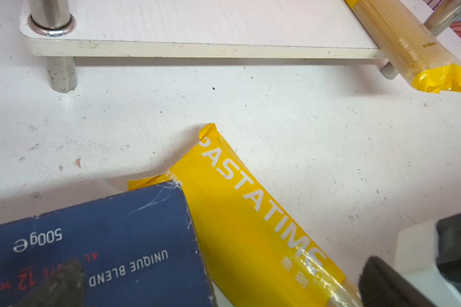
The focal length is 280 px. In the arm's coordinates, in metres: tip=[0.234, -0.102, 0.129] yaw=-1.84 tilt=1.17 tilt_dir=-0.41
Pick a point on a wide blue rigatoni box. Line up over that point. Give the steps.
Wide blue rigatoni box: at (121, 262)
Where the gripper would land: (186, 300)
Offset right in the picture ≈ -0.032 m
Offset up in the picture ≈ 0.013 m
Picture right, in the arm's axes = (cos(yaw), sin(yaw)) = (cos(-1.84), sin(-1.84)) = (-0.266, -0.964)
Picture up, in the arm's axes = (-sin(yaw), cos(yaw)) = (0.964, -0.266)
Move = offset right × picture right + offset up × picture up = -0.032 × (-0.266, -0.964) + 0.013 × (0.964, -0.266) = (0.021, 0.027) m
Target = tip + move = (0.234, -0.102) + (0.021, 0.027) = (0.255, -0.075) m
Distance to move = √(0.021² + 0.027²) = 0.034 m
Already lined up (within 0.02 m)? 0.034 ≥ 0.02, so no
